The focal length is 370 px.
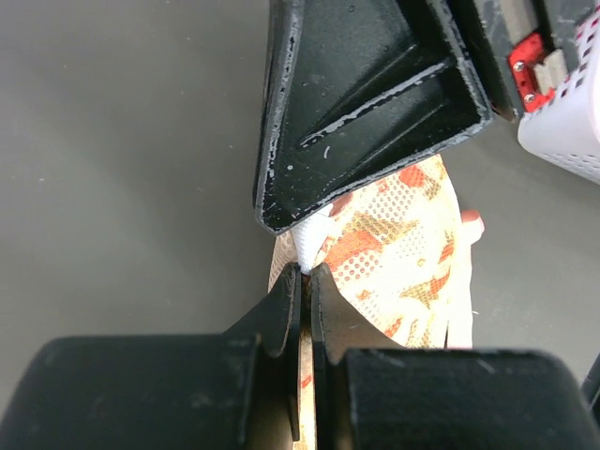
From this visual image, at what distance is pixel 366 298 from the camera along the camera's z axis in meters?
0.159

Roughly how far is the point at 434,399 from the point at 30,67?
0.991ft

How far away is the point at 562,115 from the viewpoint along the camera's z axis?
243 mm

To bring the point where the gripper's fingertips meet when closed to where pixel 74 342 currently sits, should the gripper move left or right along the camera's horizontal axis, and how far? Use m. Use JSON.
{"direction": "left", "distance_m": 0.023}

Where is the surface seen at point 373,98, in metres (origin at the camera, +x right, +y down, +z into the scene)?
(0.020, -0.037, 0.107)

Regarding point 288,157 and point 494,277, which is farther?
point 494,277

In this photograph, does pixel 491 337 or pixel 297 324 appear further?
pixel 491 337

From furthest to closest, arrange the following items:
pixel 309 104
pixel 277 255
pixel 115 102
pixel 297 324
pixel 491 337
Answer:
pixel 491 337, pixel 115 102, pixel 277 255, pixel 309 104, pixel 297 324

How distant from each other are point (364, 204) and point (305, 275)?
46 millimetres

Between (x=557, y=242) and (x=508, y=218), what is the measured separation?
53mm

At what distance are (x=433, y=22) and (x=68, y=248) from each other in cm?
24.6

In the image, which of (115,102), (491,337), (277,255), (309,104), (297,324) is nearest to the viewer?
(297,324)

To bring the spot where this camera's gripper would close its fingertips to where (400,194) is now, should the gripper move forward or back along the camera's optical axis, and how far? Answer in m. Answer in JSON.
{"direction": "forward", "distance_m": 0.020}

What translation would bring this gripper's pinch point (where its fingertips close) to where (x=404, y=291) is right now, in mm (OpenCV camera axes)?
(45, 11, 19)

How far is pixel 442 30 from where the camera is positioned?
8.9cm

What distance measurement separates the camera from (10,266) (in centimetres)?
23.0

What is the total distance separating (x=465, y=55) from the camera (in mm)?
92

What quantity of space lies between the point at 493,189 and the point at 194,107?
244 mm

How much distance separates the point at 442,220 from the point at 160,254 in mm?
180

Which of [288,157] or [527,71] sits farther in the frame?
[288,157]

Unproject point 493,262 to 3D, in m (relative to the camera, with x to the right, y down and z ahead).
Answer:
(0.156, 0.030, 0.300)

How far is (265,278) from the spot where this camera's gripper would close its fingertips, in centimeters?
11.8

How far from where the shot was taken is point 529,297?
0.306 metres

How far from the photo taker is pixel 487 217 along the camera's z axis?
0.299 metres

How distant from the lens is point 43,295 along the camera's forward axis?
0.233 meters

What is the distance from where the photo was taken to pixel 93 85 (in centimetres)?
24.2

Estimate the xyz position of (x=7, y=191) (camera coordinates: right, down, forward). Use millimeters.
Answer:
(-189, -22, 231)
